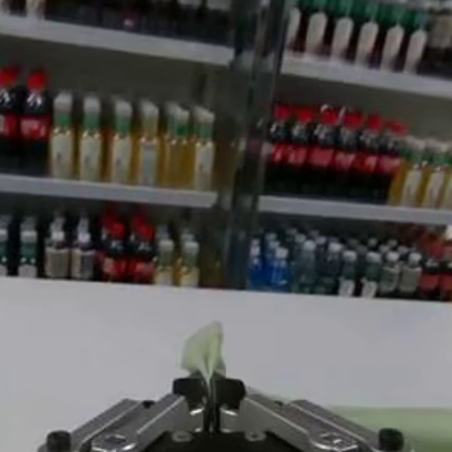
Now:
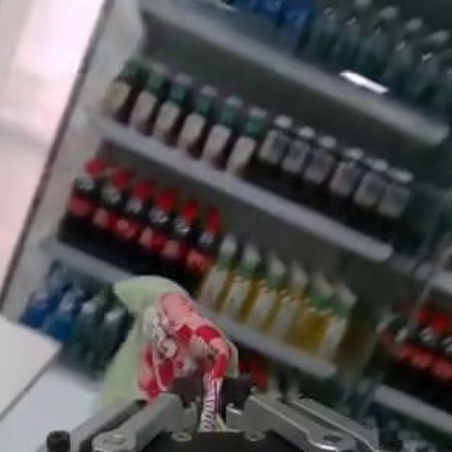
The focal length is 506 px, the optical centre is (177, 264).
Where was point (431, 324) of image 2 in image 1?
[296, 116]
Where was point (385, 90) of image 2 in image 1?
out of view
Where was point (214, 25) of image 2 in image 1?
out of view
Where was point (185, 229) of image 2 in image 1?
[6, 98]
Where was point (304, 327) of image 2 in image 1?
[172, 164]
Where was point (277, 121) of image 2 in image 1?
out of view
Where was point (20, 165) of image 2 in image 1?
out of view
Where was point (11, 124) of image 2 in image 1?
out of view
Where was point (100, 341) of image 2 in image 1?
out of view
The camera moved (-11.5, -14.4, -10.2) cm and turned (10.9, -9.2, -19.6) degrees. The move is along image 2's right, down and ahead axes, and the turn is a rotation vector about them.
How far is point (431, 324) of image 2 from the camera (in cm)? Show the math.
In image 1: (296, 116)
Lens distortion: small
Without the rotation = (296, 116) rotated by (-10.9, 9.2, 19.6) degrees = (408, 272)
Shift in y = 272 - 324 = -52 px
Pixels from centre = 272 - 264 = 8 px
Depth = (focal length * move down - pixels from centre * move ahead) / shift = (506 * (-14.4) - 8 * (-10.2)) / (-52) = (-7286.4 - (-81.6)) / (-52) = -7204.8 / (-52) = 138.6 cm
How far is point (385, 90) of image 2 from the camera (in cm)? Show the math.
In image 1: out of view, so can't triangulate
Estimated depth ≈ 135.7 cm
